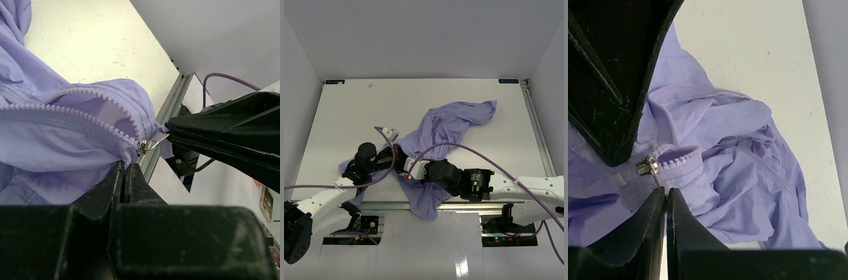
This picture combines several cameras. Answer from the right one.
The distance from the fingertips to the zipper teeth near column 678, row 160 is 2.1cm.
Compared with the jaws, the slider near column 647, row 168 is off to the left.
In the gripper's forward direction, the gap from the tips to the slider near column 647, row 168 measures 1.5cm.
